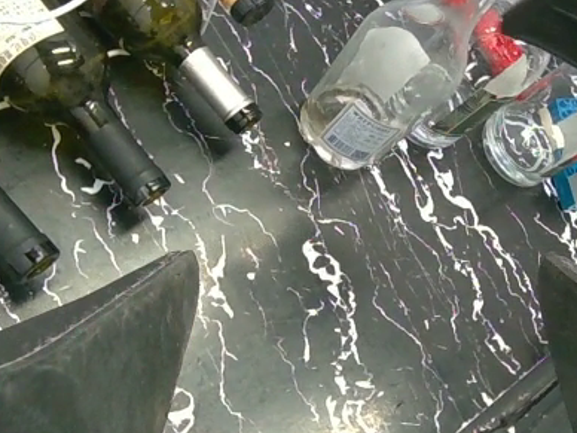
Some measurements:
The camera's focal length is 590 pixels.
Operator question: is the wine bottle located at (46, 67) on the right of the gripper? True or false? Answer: false
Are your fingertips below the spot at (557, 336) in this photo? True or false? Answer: false
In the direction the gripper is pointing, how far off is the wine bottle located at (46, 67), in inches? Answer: 8.7 in
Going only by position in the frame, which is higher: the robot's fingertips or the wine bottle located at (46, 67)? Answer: the wine bottle located at (46, 67)
